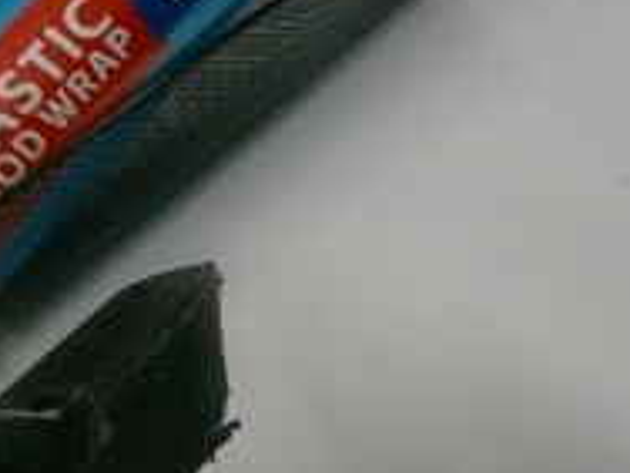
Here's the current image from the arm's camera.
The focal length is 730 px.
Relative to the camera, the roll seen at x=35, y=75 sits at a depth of 244 mm.
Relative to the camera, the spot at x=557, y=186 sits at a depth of 294 mm.
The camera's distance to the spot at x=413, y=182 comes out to 304 mm.
